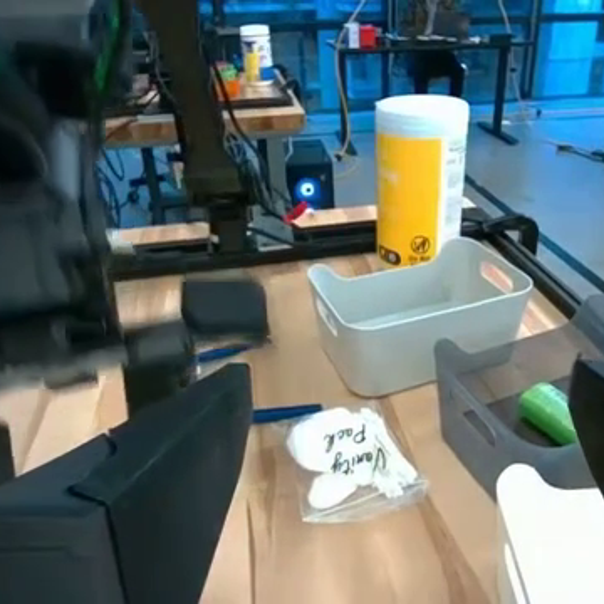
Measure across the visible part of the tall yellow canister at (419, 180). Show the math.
True size ~ 9.8 cm
Edges: (378, 180), (462, 180)
Size in the image = 462 - 378 = 84 px
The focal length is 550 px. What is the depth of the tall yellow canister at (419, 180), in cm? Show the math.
Depth = focal length * true size / size in the image = 550 * 9.8 / 84 = 64.2 cm
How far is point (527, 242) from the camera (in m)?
0.777
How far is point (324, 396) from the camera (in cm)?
50.4
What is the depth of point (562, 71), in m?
5.096
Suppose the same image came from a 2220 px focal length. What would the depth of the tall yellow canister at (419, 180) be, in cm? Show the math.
Depth = focal length * true size / size in the image = 2220 * 9.8 / 84 = 259.0 cm
